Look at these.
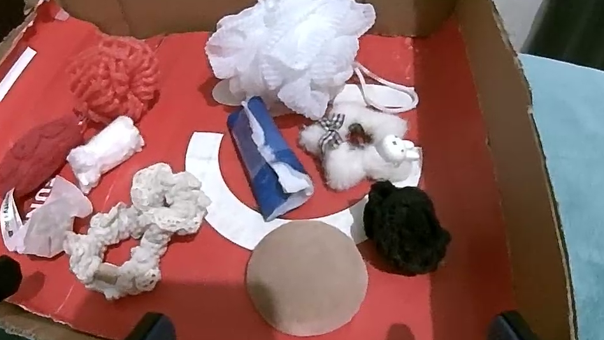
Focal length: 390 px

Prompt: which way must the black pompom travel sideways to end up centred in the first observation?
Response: left

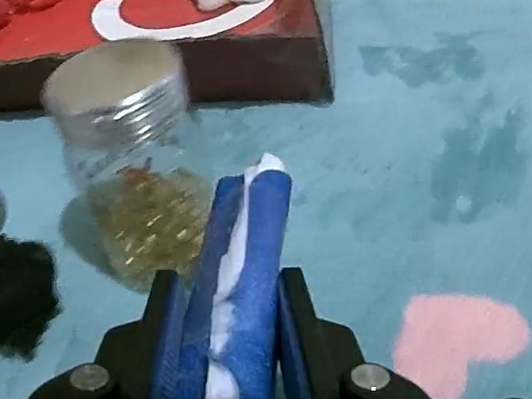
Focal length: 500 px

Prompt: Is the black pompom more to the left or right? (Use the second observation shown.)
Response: left

